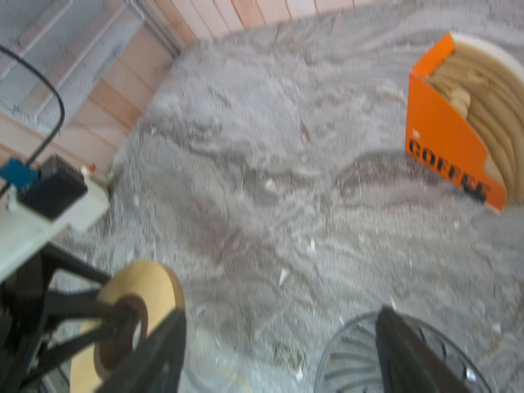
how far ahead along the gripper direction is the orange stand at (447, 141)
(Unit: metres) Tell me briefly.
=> Estimated 0.166 m.
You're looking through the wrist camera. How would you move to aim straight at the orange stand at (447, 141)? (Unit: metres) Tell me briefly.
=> Go 0.160 m to the right and 0.007 m up.
